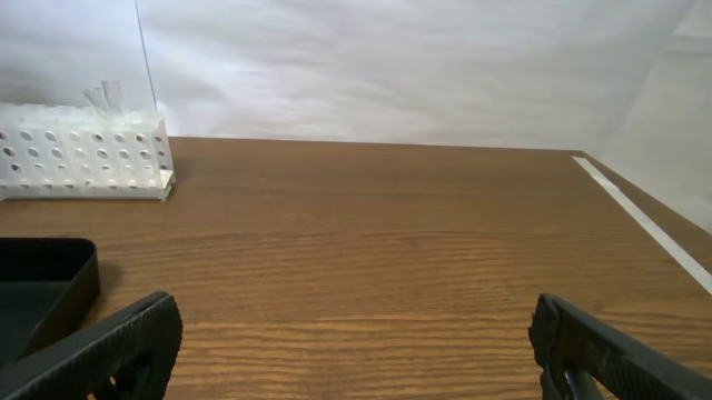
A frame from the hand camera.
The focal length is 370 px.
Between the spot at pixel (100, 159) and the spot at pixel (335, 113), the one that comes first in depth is the spot at pixel (100, 159).
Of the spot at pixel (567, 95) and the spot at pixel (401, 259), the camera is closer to the spot at pixel (401, 259).
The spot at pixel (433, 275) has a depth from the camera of 15 inches.
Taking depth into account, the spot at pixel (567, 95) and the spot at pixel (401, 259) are 19 inches apart.
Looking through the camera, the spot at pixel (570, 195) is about 22 inches away.
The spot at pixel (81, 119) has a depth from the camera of 16 inches.
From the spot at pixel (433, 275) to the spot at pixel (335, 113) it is 14 inches.
